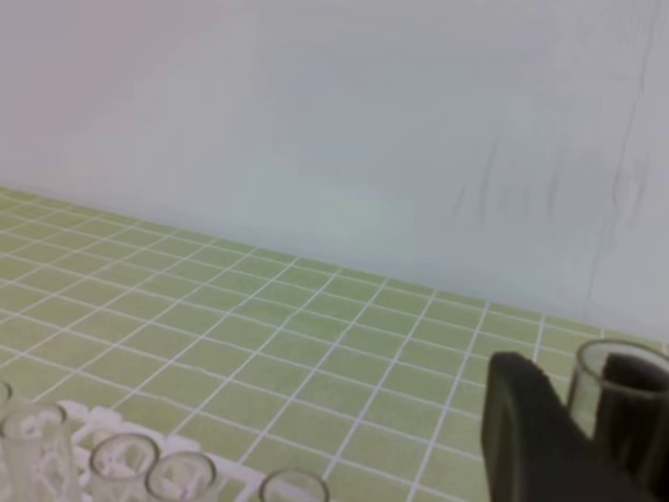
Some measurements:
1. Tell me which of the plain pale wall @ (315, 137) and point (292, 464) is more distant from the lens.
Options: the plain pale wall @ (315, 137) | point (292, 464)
the plain pale wall @ (315, 137)
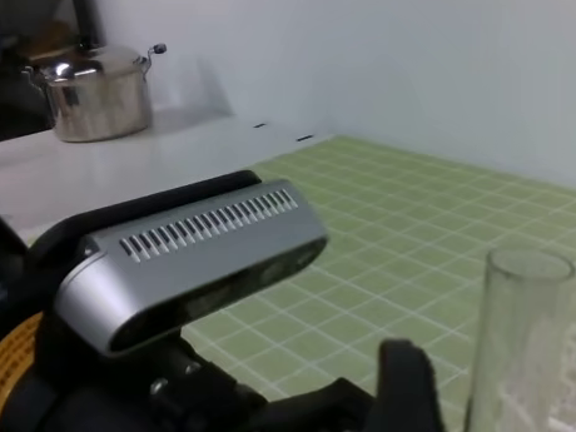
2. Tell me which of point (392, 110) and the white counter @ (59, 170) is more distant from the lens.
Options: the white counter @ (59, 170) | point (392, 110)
the white counter @ (59, 170)
